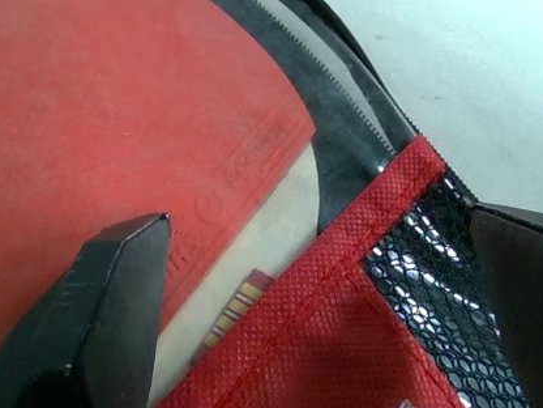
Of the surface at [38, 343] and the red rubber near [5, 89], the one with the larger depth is the red rubber near [5, 89].
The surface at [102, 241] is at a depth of 0.083 m.
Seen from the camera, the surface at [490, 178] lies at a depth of 0.153 m.
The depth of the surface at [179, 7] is 0.131 m.
